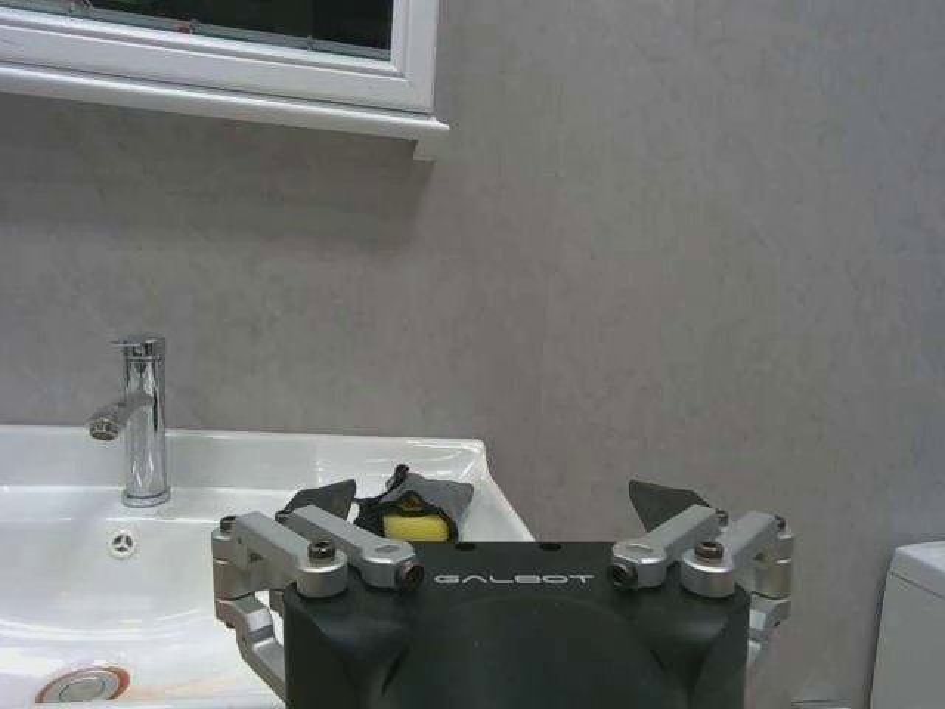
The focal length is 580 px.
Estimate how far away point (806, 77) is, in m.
0.803
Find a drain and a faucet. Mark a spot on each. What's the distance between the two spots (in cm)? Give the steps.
Drain: pixel (93, 683), depth ≈ 52.6 cm
Faucet: pixel (136, 414), depth ≈ 61.9 cm
Difference across the image ≈ 24.0 cm
Depth difference = 61.9 - 52.6 = 9.3 cm
Straight-line distance = √(difference across the image² + depth difference²) = √(24.0² + 9.3²) = 25.7 cm
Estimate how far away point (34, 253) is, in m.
0.667
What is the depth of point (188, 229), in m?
0.693
